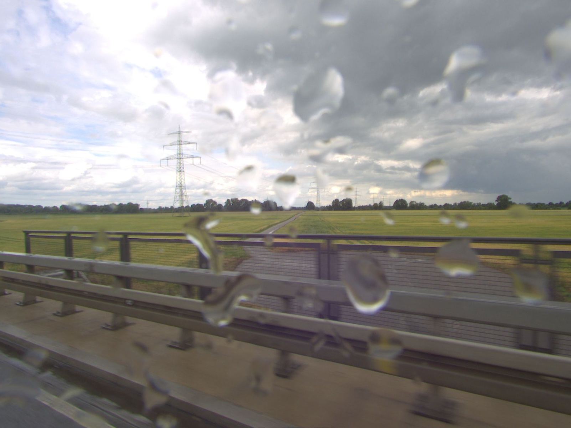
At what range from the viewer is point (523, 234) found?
63.4 metres

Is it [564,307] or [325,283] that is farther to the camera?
[325,283]

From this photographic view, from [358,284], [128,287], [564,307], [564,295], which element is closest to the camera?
[128,287]

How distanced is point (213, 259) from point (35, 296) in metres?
3.60

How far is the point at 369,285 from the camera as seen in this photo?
27.4 metres

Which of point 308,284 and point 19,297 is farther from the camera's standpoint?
point 308,284

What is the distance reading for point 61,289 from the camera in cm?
495

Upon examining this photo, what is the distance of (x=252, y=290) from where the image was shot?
2496 centimetres

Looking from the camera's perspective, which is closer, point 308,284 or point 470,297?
point 470,297

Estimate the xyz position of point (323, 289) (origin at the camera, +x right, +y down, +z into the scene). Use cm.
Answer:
(282, 535, 2587)

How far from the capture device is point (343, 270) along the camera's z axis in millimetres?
3944

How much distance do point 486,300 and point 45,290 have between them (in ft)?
79.0

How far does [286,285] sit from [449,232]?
172 ft

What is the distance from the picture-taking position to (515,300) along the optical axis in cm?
2184

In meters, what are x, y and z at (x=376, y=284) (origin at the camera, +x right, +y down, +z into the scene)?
(7.28, 5.39, 27.76)

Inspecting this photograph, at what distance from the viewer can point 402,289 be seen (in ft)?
84.1

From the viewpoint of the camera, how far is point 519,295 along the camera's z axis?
22800 millimetres

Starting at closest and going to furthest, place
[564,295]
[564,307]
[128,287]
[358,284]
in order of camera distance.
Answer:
[128,287]
[564,307]
[564,295]
[358,284]

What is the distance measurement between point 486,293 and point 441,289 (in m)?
2.93

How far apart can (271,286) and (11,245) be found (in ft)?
155

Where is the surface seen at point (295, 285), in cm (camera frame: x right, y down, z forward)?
(76, 527, 2678)

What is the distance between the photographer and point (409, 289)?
2580 cm

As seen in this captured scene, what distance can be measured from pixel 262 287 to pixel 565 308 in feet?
61.2
